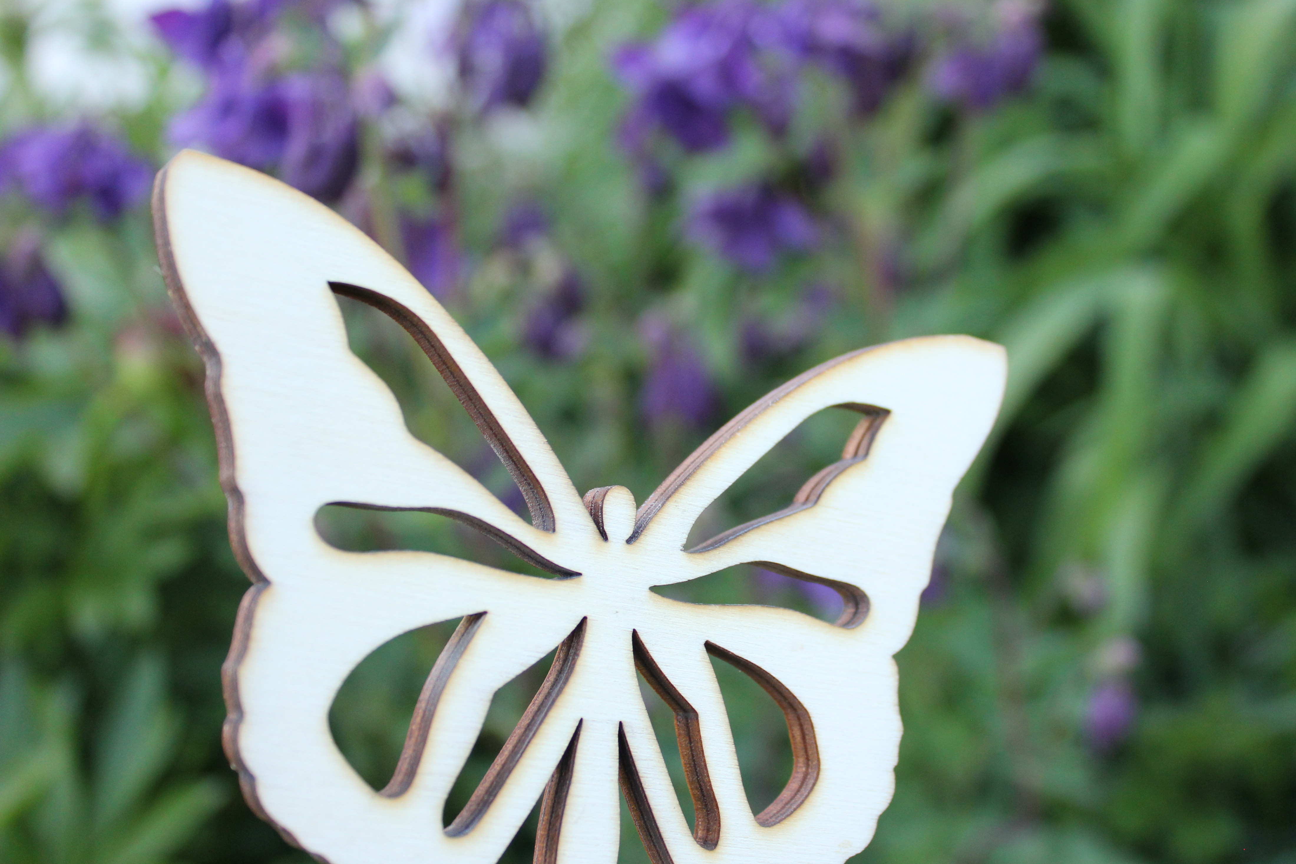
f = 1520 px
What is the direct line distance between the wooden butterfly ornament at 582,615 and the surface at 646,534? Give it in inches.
0.5 inches
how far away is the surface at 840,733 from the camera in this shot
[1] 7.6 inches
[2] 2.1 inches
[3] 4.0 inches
1
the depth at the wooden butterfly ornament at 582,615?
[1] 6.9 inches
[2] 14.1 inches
1
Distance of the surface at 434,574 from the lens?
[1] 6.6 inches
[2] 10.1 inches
1
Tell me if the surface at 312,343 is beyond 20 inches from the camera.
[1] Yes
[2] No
2
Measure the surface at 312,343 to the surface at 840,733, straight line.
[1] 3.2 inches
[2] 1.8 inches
1
